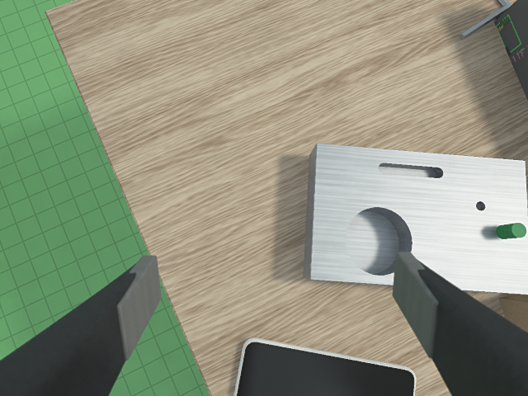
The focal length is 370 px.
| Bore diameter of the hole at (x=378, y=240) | 5 cm |
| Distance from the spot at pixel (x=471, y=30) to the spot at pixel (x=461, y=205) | 18 cm |
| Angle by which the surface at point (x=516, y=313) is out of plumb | 0 deg |
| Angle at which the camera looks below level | 80 deg |
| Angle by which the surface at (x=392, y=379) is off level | 0 deg |
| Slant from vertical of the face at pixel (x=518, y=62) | 0 deg |
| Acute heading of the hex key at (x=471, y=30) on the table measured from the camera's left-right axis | 34 deg |
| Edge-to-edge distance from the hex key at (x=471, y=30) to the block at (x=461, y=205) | 13 cm |
